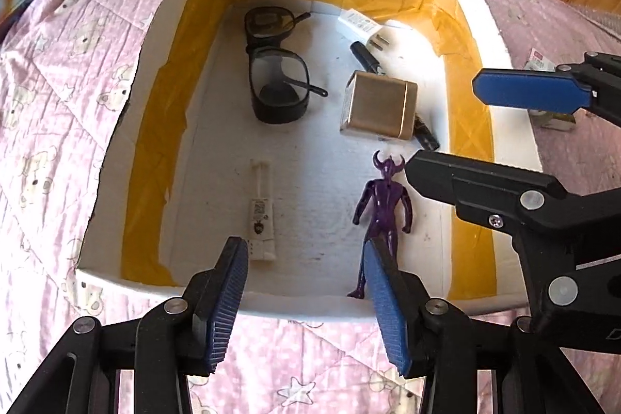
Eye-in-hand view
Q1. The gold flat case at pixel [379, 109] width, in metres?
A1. 0.055

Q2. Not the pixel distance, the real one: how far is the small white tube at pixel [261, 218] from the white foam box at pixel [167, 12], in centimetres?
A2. 15.8

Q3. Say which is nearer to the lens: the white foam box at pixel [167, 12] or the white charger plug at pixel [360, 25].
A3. white foam box

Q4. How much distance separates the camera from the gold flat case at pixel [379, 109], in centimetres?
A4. 23.1

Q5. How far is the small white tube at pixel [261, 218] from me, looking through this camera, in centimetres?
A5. 22.7

